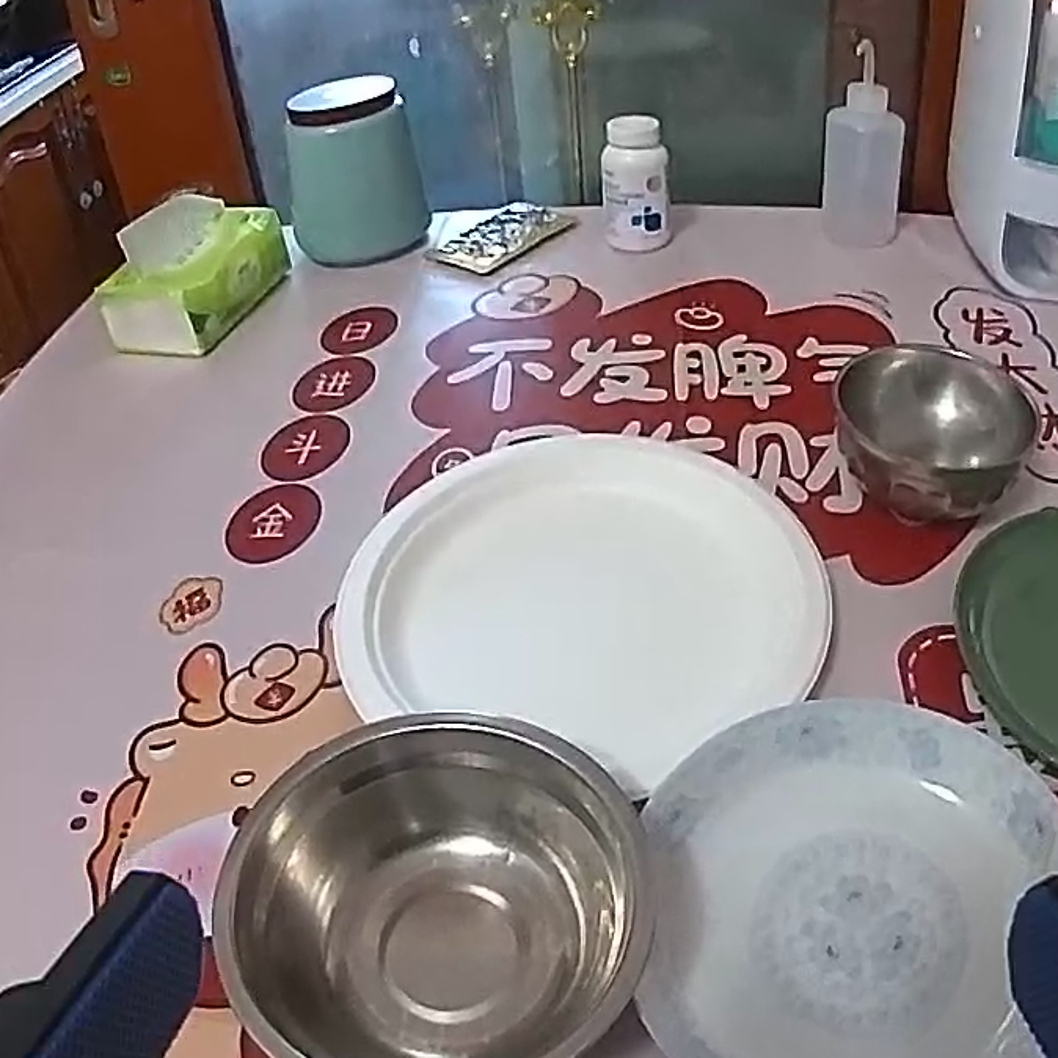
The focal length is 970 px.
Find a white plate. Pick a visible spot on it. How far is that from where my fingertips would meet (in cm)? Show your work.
Where the fingertips would meet: at (592, 862), depth ≈ 13.1 cm
White plate: at (587, 606), depth ≈ 46.2 cm
Forward = object depth - fingertip depth = 46.2 - 13.1 = 33.1 cm
Right of the fingertips ≈ -0.3 cm
Down from the fingertips ≈ -3.7 cm
Distance = √(forward² + right² + down²) = √(33.1² + (-0.3)² + (-3.7)²) = 33.3 cm
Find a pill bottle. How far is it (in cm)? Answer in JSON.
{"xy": [638, 182], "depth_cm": 66.8}
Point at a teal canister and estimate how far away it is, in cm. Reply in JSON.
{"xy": [355, 170], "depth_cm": 67.3}
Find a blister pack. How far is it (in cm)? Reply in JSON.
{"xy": [501, 237], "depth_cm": 73.3}
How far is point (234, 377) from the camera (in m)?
0.629
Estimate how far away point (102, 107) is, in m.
0.742
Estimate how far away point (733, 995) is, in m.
0.320
